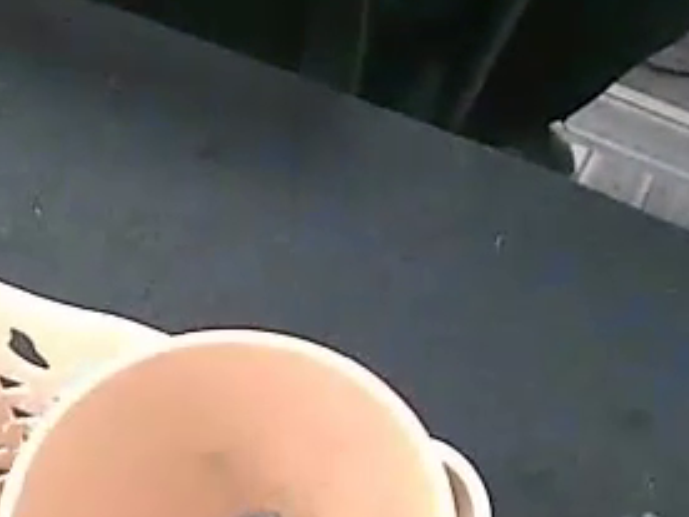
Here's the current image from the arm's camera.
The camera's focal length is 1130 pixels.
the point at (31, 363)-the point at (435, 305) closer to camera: The point at (31, 363)
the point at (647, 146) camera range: 1.090 m
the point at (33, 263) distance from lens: 0.397 m
